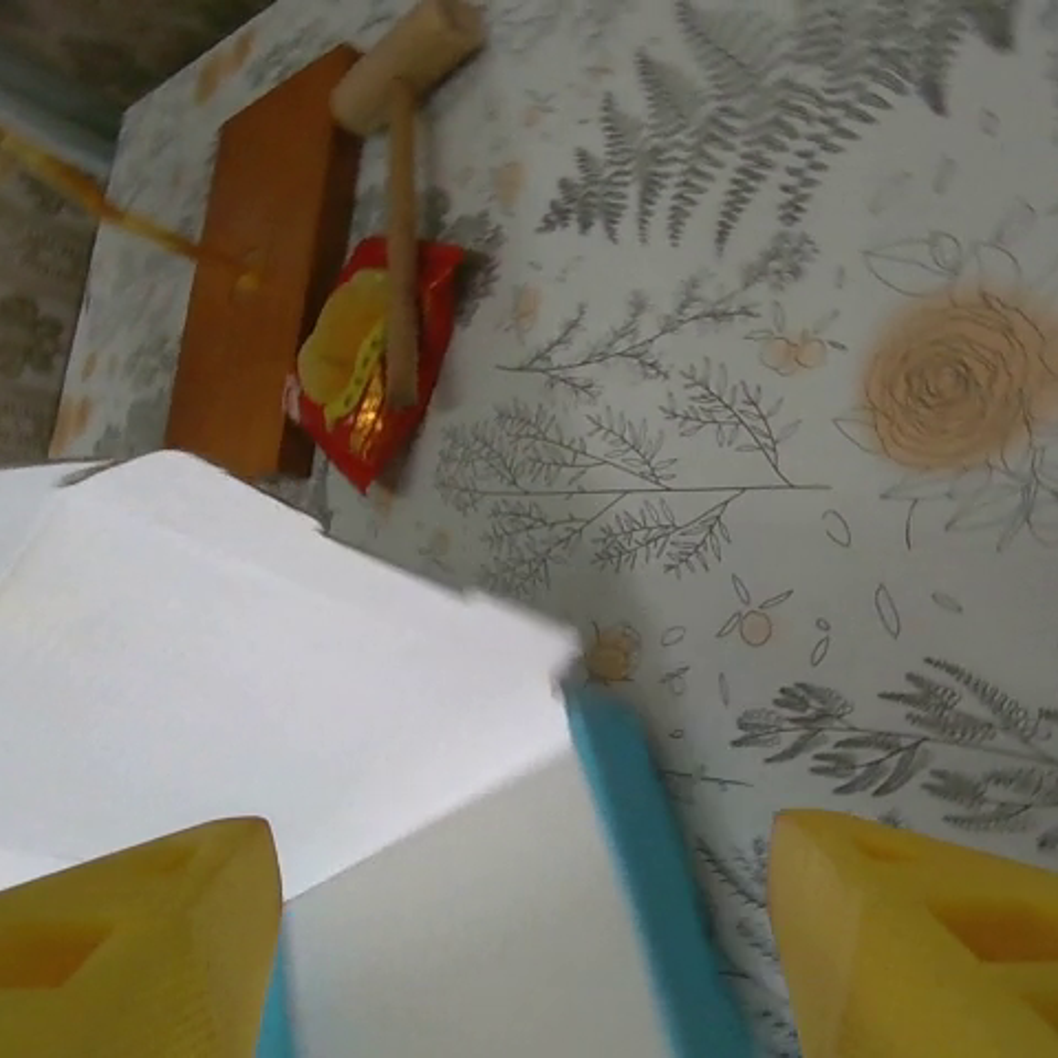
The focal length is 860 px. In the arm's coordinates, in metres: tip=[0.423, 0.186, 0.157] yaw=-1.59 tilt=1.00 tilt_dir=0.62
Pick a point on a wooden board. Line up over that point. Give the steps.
Wooden board: pixel (289, 164)
Going straight down, the gripper lands at: (946, 817)
Gap right in the picture: about -0.248 m
Gap up in the picture: about 0.306 m
Picture right, in the arm's axes = (cos(yaw), sin(yaw)) = (cos(-1.59), sin(-1.59)) = (-0.019, -1.000)
Picture up, in the arm's axes = (-sin(yaw), cos(yaw)) = (1.000, -0.019)
Move = gap right * picture right + gap up * picture up = -0.248 * (-0.019, -1.000) + 0.306 * (1.000, -0.019) = (0.311, 0.242) m
New position = tip + move = (0.423, 0.186) + (0.311, 0.242) = (0.734, 0.428) m
Length of the move = sqrt(0.311^2 + 0.242^2) = 0.394 m
Already lined up (within 0.02 m)? 0.394 >= 0.02, so no
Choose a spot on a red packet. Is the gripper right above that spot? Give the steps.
Red packet: pixel (338, 402)
Going straight down, the gripper lands at: (946, 817)
Gap right in the picture: about -0.196 m
Gap up in the picture: about 0.159 m
Picture right, in the arm's axes = (cos(yaw), sin(yaw)) = (cos(-1.59), sin(-1.59)) = (-0.019, -1.000)
Picture up, in the arm's axes = (-sin(yaw), cos(yaw)) = (1.000, -0.019)
Move = gap right * picture right + gap up * picture up = -0.196 * (-0.019, -1.000) + 0.159 * (1.000, -0.019) = (0.163, 0.193) m
New position = tip + move = (0.423, 0.186) + (0.163, 0.193) = (0.586, 0.379) m
Length of the move = sqrt(0.163^2 + 0.193^2) = 0.253 m
Lined up (within 0.02 m)? 0.253 >= 0.02, so no
